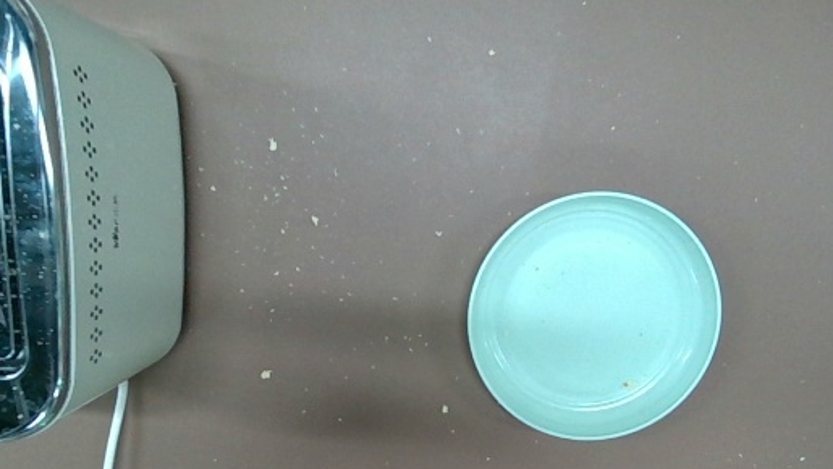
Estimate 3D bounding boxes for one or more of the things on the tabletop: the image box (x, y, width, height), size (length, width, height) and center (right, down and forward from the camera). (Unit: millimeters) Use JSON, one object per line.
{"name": "turquoise plate", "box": [467, 192, 254, 248], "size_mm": [195, 194, 16], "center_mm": [141, 67, 498]}

